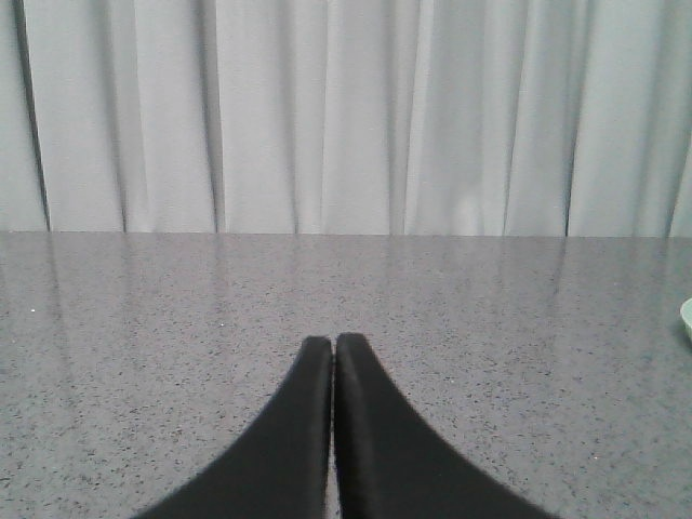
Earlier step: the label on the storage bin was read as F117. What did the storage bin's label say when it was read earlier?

It said F117.

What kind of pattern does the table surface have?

It is grey with fine speckles all over.

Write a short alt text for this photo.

A gripper's dark, pointed fingers reach over a mostly empty tabletop with a pale backdrop behind it.

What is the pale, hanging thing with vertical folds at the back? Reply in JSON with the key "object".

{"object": "curtain"}

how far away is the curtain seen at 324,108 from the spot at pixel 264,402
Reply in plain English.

Straight-line distance, the spot at pixel 264,402 to the curtain seen at 324,108: 47.1 centimetres.

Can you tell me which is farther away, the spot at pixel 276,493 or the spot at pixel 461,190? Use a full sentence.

Measured from the camera, the farther of the spot at pixel 276,493 and the spot at pixel 461,190 is the spot at pixel 461,190.

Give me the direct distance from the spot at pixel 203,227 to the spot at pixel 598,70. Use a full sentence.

Between the spot at pixel 203,227 and the spot at pixel 598,70, the distance is 59.1 centimetres.

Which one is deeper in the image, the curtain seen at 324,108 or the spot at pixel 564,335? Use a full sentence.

Ranking the spot at pixel 564,335 and the curtain seen at 324,108 by depth, the farther comes out as the curtain seen at 324,108.

